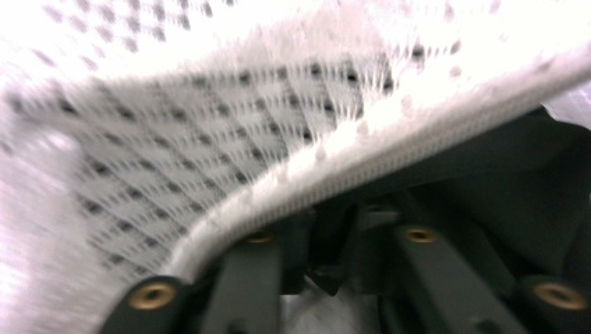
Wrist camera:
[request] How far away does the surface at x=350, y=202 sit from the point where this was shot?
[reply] around 92 mm
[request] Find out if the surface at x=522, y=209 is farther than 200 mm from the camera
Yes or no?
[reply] no
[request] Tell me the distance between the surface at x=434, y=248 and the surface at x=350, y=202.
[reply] around 29 mm
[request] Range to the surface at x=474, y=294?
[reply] around 53 mm
